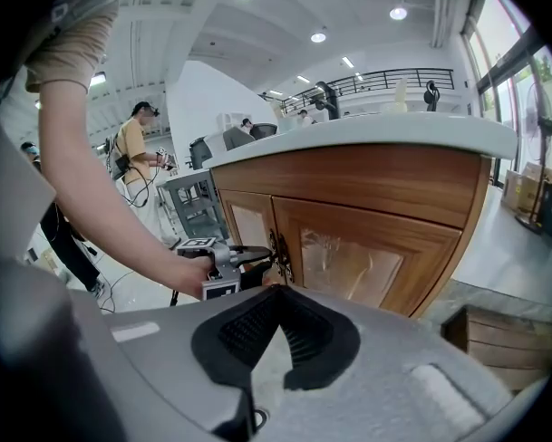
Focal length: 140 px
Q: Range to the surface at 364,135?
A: The image puts the surface at 364,135 at a depth of 10.0 cm.
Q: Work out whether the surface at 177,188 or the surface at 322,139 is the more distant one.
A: Of the surface at 177,188 and the surface at 322,139, the one with the larger depth is the surface at 177,188.
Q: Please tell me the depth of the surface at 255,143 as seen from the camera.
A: Measured from the camera, the surface at 255,143 is 20.7 cm away.
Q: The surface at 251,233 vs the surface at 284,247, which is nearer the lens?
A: Measured from the camera, the closer of the surface at 251,233 and the surface at 284,247 is the surface at 284,247.
